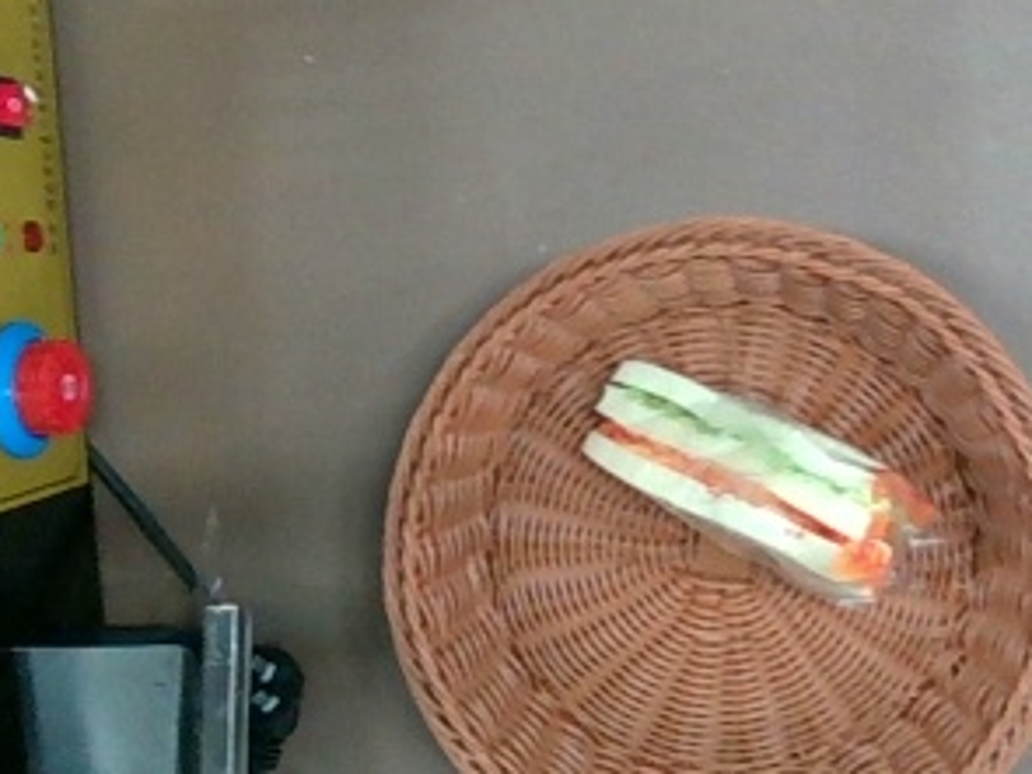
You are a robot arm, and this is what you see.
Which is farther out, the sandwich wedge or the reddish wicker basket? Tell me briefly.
The reddish wicker basket is deeper.
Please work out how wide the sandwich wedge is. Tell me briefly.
Somewhere near 4.9 centimetres.
